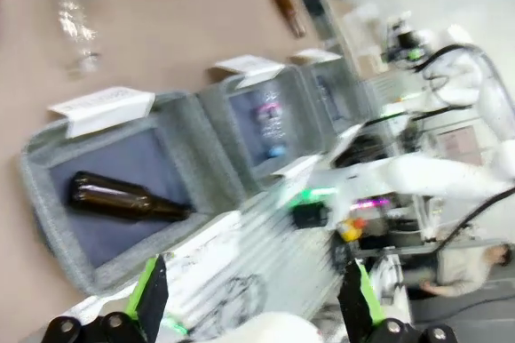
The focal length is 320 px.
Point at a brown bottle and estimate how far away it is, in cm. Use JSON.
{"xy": [93, 193], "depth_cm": 42.9}
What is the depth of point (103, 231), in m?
0.463
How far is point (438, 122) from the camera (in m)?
2.902
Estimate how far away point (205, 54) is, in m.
0.677
